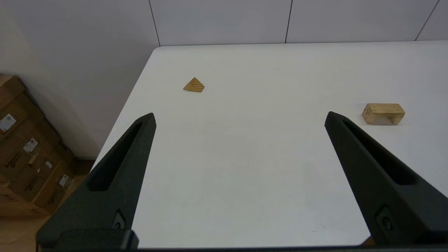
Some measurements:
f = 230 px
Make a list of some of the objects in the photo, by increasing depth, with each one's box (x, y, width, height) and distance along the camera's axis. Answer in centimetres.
1. wooden bridge block: [362, 103, 43, 21]; 43.0 cm
2. wooden triangle block: [183, 77, 21, 16]; 56.0 cm
3. brown cardboard box: [0, 75, 24, 35]; 86.2 cm
4. brown cardboard box: [0, 93, 36, 49]; 90.1 cm
5. brown cardboard box: [0, 108, 43, 74]; 91.2 cm
6. brown cardboard box: [0, 120, 59, 61]; 103.3 cm
7. brown cardboard box: [34, 150, 41, 63]; 109.1 cm

